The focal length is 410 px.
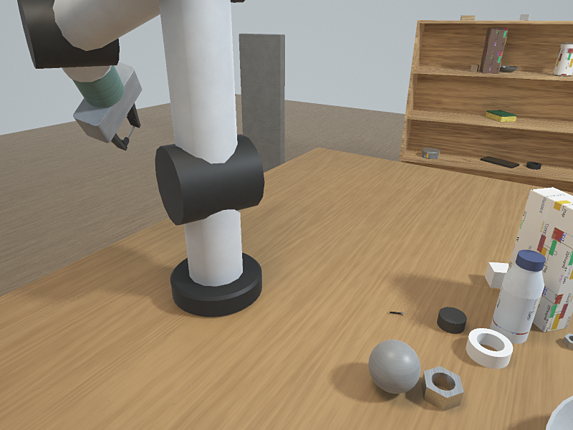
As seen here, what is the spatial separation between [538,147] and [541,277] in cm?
166.4

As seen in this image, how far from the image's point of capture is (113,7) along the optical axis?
490 mm

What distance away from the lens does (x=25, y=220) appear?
2230 mm

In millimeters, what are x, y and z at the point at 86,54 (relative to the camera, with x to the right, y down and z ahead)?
(-292, -235, 592)

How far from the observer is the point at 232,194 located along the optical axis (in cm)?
52.1

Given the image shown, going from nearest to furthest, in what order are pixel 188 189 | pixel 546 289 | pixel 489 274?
pixel 188 189, pixel 546 289, pixel 489 274

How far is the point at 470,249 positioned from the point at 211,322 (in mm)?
488

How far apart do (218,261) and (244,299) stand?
0.07 metres

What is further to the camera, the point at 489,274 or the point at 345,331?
the point at 489,274

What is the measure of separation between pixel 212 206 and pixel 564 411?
42.9 centimetres

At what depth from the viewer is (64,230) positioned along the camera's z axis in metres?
2.13

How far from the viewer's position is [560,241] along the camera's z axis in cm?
50.8

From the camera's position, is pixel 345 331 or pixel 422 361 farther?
pixel 345 331

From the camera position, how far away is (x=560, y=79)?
157.9 cm

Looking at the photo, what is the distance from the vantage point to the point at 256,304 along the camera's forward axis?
0.60m

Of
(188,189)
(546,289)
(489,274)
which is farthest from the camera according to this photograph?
(489,274)

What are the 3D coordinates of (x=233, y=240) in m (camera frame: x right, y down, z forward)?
(-0.073, 0.035, 0.566)

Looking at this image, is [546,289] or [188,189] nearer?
[188,189]

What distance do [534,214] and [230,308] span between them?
1.414 feet

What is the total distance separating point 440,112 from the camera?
76.30 inches

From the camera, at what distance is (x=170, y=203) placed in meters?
0.53

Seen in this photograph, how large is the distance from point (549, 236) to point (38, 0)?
0.74m

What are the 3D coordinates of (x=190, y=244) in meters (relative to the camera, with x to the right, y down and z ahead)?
(-0.132, 0.041, 0.561)
